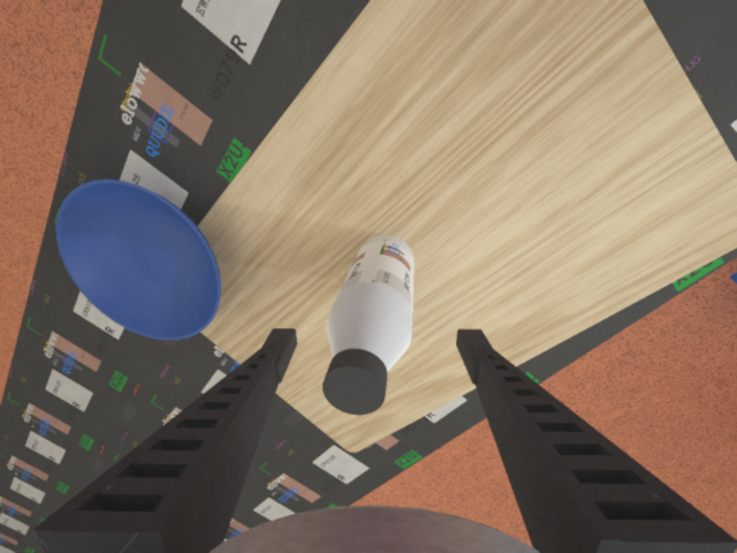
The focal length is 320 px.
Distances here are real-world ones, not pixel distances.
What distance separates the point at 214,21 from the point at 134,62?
0.078 metres

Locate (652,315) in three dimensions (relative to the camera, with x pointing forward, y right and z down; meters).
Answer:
(1.170, 1.052, 0.143)

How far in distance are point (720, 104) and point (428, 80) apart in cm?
19.3

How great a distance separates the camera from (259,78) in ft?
0.796

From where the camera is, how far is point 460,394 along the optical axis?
0.344 m

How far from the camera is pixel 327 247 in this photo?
293 mm

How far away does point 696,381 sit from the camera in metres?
1.259

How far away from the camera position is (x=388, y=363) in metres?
0.164

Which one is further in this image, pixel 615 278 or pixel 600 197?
pixel 615 278

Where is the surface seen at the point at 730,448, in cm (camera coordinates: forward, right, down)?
(137.1, 157.2, 74.7)

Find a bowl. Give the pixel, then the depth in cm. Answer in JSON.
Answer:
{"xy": [138, 259], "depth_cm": 32.4}

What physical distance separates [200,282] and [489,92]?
1.015 ft

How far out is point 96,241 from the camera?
0.307 meters

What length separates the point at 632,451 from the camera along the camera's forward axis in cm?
145.3

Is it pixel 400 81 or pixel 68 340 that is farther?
pixel 68 340

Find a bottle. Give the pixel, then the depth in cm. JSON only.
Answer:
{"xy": [370, 325], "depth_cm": 16.6}

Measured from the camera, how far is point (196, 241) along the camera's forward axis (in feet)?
0.998

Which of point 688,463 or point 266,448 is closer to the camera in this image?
point 266,448

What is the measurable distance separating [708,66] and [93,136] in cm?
46.9
